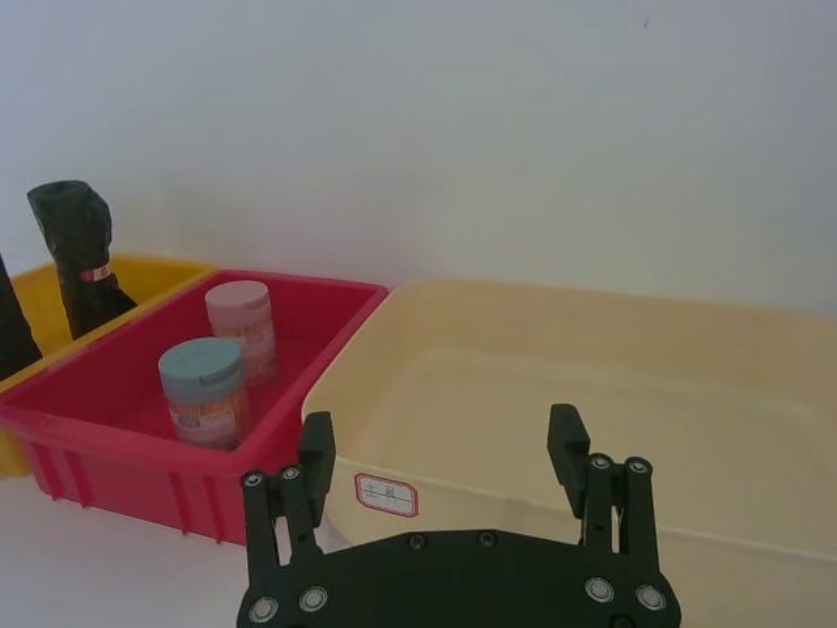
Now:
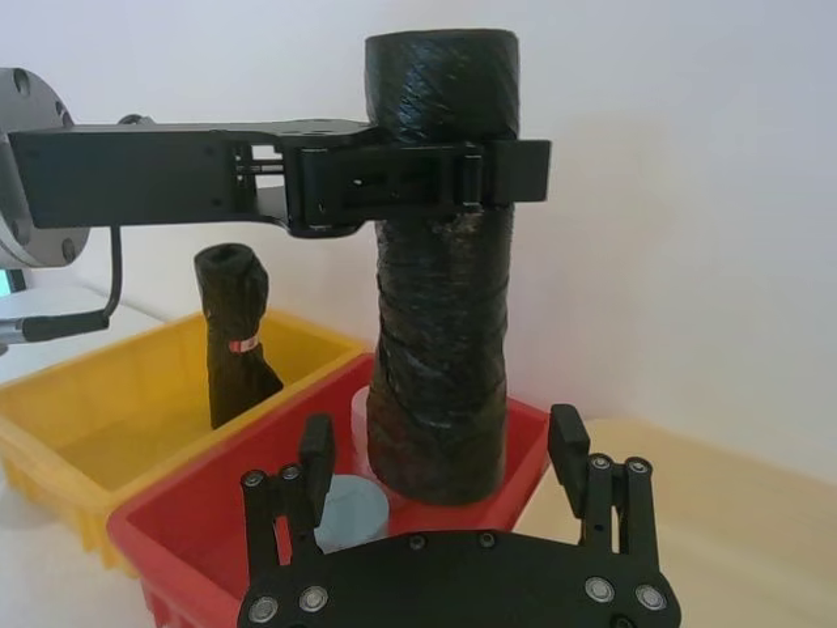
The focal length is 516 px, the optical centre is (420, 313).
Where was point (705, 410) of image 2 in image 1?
[489, 258]
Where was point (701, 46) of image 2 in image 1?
out of view
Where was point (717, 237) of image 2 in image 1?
[468, 117]
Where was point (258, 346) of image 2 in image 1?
[111, 275]
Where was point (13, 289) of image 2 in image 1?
out of view
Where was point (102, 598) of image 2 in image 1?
out of view
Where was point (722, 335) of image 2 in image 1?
[487, 195]
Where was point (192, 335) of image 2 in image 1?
[42, 286]
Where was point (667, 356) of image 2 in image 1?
[455, 221]
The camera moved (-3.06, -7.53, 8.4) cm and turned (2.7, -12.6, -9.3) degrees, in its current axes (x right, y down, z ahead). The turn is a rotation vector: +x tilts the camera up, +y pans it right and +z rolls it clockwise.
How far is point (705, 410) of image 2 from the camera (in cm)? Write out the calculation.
Same point in image 1: (489, 258)
Lens distortion: small
Corrected for the turn = (489, 258) rotated by (-2.7, 12.6, 9.3) degrees = (616, 302)
Parallax in y = 302 - 410 = -108 px
Pixels from centre = 302 - 313 = -11 px
Depth = (focal length × move down - pixels from centre × move ahead) / parallax = (516 × (-7.53) - (-11) × 8.4) / (-108) = (-3885.48 - (-92.4)) / (-108) = -3793.08 / (-108) = 35.1 cm
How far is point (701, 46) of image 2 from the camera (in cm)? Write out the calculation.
Same point in image 1: out of view, so can't triangulate
Estimated depth ≈ 27.6 cm
